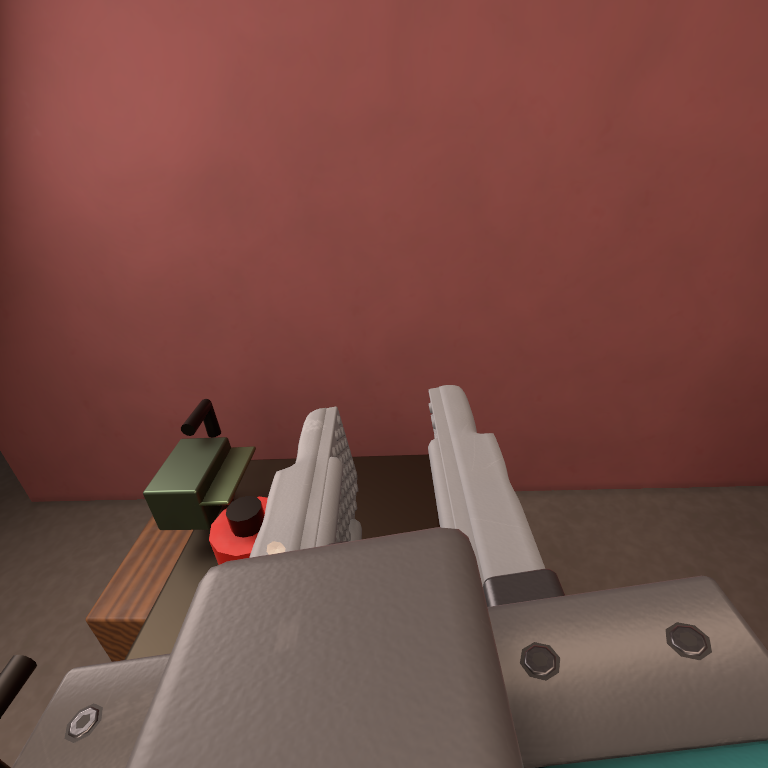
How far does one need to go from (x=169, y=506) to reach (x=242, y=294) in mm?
846

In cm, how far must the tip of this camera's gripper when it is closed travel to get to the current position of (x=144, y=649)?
115.8

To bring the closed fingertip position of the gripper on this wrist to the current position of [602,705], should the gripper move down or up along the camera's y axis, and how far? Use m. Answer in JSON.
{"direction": "down", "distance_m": 0.020}

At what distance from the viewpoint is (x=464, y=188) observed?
152.8cm

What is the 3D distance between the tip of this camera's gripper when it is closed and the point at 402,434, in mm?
1880

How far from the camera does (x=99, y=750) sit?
2.45 inches

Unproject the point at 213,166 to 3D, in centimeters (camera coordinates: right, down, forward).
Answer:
(-53.9, -68.7, 154.8)

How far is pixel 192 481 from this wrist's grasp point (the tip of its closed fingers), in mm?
1151

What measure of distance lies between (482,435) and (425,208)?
155.9 cm

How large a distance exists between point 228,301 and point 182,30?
2.628 ft

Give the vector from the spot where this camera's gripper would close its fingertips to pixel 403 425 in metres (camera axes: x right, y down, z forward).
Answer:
(0.077, 0.154, 1.845)

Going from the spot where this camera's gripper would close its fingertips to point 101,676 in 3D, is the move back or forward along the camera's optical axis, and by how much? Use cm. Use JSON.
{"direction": "back", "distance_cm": 8.6}

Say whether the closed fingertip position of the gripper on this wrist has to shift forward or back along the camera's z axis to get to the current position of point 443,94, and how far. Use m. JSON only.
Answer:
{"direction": "forward", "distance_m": 1.247}

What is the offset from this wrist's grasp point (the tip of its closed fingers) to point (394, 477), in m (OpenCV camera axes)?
(0.028, 0.258, 1.279)

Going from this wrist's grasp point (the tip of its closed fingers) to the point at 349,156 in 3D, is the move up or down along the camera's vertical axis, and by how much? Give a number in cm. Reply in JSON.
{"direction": "up", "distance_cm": 71.5}

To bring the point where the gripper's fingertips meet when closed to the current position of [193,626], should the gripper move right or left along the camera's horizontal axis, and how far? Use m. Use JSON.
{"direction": "left", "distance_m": 0.021}

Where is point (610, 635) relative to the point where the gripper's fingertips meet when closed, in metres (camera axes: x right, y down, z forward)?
(0.026, 0.016, -0.096)

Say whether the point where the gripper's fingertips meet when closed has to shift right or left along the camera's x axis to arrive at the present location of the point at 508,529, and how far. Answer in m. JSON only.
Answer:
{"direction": "right", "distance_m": 0.021}

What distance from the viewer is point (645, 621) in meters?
0.062

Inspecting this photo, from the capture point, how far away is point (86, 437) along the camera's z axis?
7.077ft
